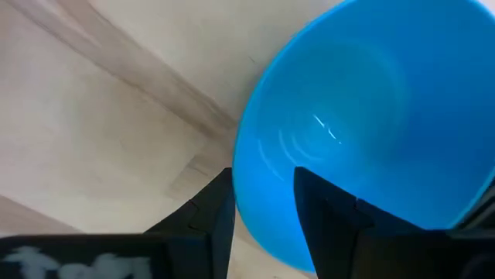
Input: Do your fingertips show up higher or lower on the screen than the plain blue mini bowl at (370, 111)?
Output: The fingertips are lower in the photo.
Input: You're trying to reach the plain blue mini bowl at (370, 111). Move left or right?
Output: It's right for the plain blue mini bowl at (370, 111).
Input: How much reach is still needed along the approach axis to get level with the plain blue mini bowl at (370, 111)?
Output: 0.043 m from the fingertips.
